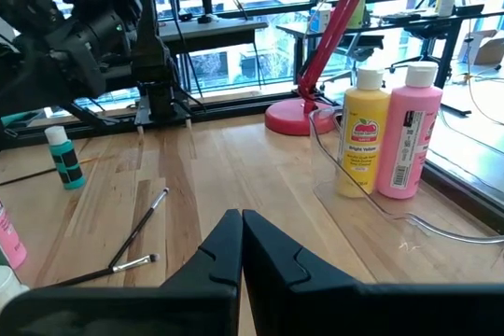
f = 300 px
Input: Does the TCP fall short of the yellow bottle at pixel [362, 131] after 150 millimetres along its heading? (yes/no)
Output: Yes.
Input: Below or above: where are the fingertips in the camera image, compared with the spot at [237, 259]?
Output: Above.
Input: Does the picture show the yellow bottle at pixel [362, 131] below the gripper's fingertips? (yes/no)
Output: No.
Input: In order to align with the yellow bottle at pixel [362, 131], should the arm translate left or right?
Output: Right.
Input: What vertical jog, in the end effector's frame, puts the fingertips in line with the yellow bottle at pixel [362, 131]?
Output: Down: 27 millimetres.
